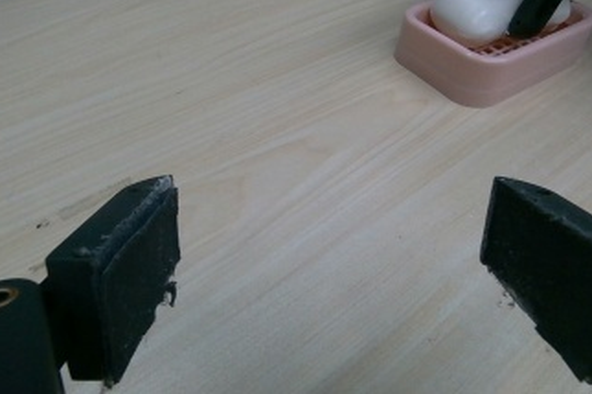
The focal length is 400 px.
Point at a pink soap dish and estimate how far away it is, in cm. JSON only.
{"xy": [478, 76], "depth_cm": 24.8}
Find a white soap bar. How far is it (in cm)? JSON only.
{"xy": [473, 11], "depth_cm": 25.5}
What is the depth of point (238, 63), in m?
0.30
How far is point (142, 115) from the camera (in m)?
0.26
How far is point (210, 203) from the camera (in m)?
0.21
